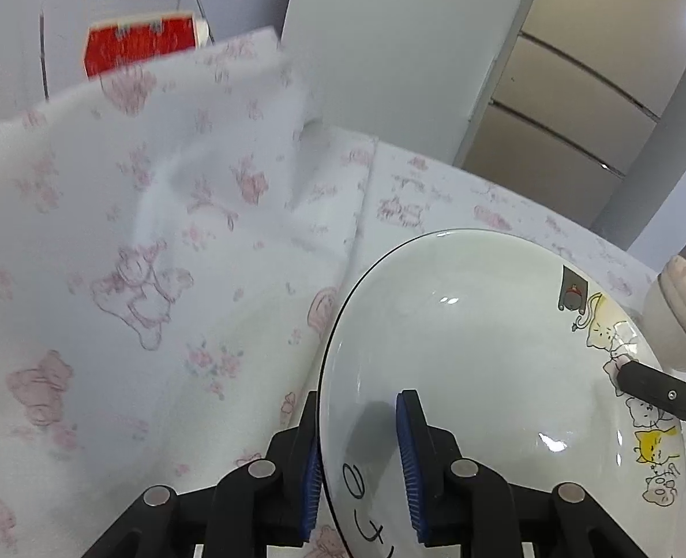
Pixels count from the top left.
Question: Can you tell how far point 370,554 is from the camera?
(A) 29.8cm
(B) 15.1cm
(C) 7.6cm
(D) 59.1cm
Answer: (C) 7.6cm

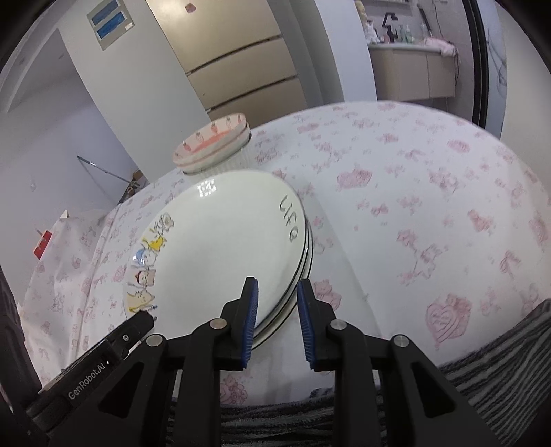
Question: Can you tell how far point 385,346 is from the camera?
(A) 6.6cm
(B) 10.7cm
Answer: (A) 6.6cm

